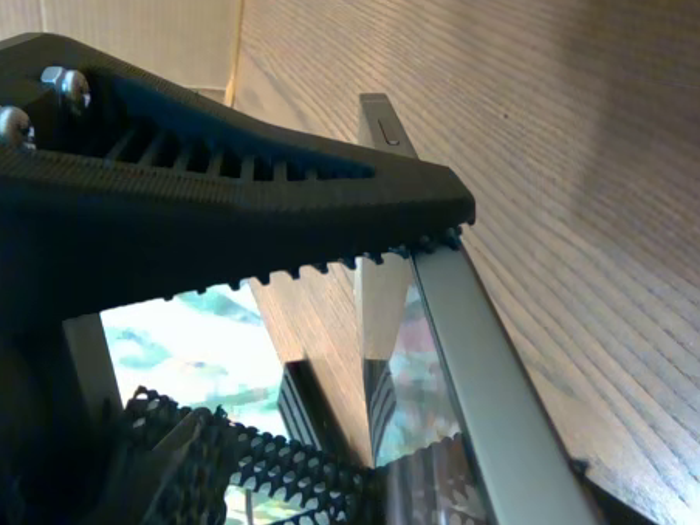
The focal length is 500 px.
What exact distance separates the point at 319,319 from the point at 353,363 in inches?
2.66

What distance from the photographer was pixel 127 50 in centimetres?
58.2

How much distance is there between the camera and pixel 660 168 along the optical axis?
6.62 inches

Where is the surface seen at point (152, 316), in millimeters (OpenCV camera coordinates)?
(-332, 91, 827)

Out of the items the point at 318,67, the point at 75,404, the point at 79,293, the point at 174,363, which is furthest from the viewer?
the point at 174,363

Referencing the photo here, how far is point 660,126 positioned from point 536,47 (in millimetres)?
65

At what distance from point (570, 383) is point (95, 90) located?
198 mm

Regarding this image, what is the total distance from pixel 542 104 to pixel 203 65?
20.86 inches

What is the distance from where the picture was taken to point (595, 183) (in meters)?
0.19

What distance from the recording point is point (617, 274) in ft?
0.60

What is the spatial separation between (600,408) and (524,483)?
0.542 feet

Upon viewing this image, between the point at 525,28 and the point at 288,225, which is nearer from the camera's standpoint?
the point at 288,225

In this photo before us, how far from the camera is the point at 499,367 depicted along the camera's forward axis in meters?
0.06

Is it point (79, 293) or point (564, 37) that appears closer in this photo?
point (79, 293)

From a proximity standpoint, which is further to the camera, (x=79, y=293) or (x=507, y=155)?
(x=507, y=155)

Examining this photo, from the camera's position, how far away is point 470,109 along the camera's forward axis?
248mm

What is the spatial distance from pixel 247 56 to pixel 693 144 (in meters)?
0.53

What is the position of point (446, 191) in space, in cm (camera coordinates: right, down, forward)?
(1.4, -1.1, 7.5)

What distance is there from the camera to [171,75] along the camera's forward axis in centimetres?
61.8

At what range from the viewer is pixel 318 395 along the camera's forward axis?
443 mm

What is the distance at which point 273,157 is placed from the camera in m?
0.08

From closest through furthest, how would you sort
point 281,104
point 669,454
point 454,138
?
point 669,454, point 454,138, point 281,104

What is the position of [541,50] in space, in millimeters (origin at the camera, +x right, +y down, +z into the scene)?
(78, -86, 207)
